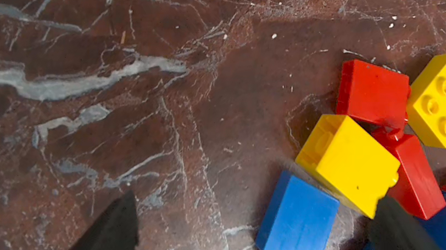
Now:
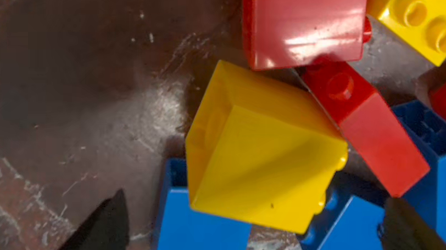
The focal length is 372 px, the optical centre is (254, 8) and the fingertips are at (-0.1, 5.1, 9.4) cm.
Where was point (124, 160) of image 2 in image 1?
[257, 162]
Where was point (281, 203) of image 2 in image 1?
[362, 187]
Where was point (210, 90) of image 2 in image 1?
[319, 125]
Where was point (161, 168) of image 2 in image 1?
[277, 175]
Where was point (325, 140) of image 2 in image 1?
[388, 155]
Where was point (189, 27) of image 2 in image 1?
[311, 89]
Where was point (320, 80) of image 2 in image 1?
[380, 135]
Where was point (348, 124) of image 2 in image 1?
[399, 149]
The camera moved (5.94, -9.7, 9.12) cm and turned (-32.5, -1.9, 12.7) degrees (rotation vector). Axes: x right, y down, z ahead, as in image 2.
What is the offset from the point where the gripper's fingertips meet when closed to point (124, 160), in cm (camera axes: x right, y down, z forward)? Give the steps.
Same point in image 1: (257, 162)
Lens distortion: small
Corrected for the turn = (257, 162) rotated by (32.5, 1.9, -12.7) degrees = (278, -61)
Parallax in y = -61 - 160 = -221 px
Pixels from centre = -61 - 8 = -69 px
Depth = (focal length * move down - pixels from centre * move ahead) / parallax = (372 * (-9.7) - (-69) * 9.12) / (-221) = (-3608.4 - (-629.28)) / (-221) = -2979.12 / (-221) = 13.5 cm
Right of the camera ~ -4.7 cm
Down from the camera ~ 5.2 cm
From the fingertips = (right, down, depth) - fingertips = (-4.7, 5.2, 13.5) - (-0.1, 5.1, 9.4) = (-4.6, 0.1, 4.1) cm
Would the fingertips close on that exact spot? no
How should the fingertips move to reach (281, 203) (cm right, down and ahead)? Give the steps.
Same point in image 1: (362, 187)
Lens distortion: small
Corrected for the turn = (362, 187) rotated by (32.5, 1.9, -12.7) degrees = (378, -61)
Parallax in y = -61 - 203 = -264 px
Pixels from centre = -61 - 8 = -69 px
Depth = (focal length * move down - pixels from centre * move ahead) / parallax = (372 * (-9.7) - (-69) * 9.12) / (-264) = (-3608.4 - (-629.28)) / (-264) = -2979.12 / (-264) = 11.3 cm
Right of the camera ~ 0.8 cm
Down from the camera ~ 5.6 cm
From the fingertips = (right, down, depth) - fingertips = (0.8, 5.6, 11.3) - (-0.1, 5.1, 9.4) = (0.9, 0.5, 1.9) cm
Would the fingertips close on that exact spot? maybe
